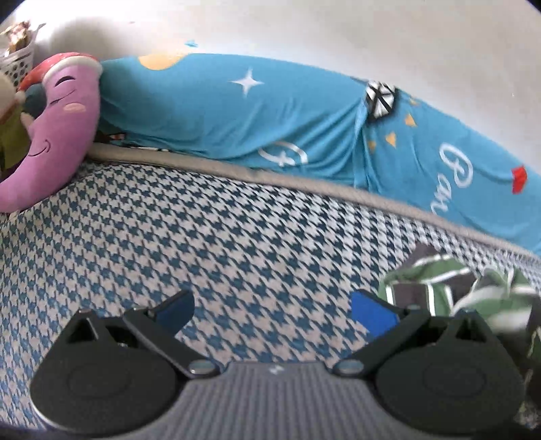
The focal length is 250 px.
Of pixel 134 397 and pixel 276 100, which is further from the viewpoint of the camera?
pixel 276 100

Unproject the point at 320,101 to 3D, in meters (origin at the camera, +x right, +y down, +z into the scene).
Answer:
(0.062, -0.191, 0.332)

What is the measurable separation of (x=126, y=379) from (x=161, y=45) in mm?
555

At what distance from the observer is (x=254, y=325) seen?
0.743 feet

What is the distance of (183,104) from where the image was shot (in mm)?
355

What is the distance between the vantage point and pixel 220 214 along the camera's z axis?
0.314 metres

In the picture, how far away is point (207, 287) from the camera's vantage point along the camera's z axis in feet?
0.804

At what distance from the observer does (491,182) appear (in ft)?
1.072

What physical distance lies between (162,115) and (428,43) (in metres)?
0.484

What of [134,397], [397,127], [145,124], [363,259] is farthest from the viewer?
[145,124]

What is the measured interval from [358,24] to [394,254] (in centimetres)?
37.6

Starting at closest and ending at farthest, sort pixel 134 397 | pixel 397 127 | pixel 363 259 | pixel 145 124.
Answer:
pixel 134 397, pixel 363 259, pixel 397 127, pixel 145 124

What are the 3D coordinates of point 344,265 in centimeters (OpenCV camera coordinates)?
(7.8, 3.8, 28.5)

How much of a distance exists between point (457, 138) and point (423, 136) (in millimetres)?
69

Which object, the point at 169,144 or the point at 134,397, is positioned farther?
the point at 169,144

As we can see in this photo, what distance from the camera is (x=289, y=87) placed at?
0.330 meters

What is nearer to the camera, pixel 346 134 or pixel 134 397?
pixel 134 397

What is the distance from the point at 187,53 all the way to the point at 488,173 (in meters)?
0.566

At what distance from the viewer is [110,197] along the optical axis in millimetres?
306

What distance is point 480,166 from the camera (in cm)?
32.1

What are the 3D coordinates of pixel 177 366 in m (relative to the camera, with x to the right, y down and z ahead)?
(-0.028, 0.038, 0.060)

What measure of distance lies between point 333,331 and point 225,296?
112mm

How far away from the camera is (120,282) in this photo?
0.230m
